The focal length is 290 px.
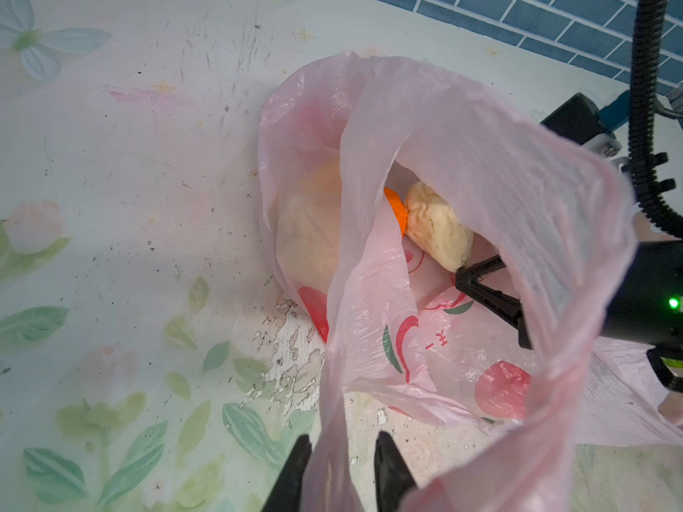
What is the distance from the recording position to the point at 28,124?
27.6 centimetres

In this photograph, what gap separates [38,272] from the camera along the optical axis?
233 mm

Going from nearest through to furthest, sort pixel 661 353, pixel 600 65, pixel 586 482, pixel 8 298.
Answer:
pixel 661 353, pixel 8 298, pixel 586 482, pixel 600 65

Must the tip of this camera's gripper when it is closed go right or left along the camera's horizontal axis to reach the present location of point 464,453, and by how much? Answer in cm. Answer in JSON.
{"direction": "right", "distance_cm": 11.8}

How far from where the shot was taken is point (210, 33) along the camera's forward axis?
1.223 feet

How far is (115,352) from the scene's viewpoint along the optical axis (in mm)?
225

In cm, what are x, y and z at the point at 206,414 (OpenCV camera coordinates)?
(-10.9, 12.0, 22.5)

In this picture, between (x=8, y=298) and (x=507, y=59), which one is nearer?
(x=8, y=298)

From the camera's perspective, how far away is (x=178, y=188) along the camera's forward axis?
289 mm

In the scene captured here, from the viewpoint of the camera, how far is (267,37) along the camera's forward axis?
395 millimetres

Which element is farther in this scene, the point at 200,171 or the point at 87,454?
the point at 200,171

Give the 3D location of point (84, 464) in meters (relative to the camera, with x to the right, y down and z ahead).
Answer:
(-0.184, 0.140, 0.195)

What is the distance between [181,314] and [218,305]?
0.03 meters

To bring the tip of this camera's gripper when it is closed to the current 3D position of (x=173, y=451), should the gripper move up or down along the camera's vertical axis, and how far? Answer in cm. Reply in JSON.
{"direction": "down", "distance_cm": 8.2}

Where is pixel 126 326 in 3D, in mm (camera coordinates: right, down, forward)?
(-177, 55, 234)

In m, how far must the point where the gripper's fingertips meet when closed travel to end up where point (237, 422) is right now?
0.18

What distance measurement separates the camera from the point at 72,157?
27.5cm

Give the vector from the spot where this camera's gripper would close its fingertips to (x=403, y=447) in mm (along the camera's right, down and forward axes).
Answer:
(56, 104, 158)

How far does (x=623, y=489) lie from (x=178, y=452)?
45.1cm

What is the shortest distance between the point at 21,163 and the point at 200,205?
149mm

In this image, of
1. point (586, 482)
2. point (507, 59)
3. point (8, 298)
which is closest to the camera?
point (8, 298)

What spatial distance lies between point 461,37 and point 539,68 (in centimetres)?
16.2

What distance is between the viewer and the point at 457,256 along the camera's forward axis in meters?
0.25

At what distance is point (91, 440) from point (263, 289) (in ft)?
0.53

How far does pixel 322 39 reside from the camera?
421 millimetres

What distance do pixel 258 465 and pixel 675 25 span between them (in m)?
0.94

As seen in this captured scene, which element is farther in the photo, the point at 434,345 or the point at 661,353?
the point at 434,345
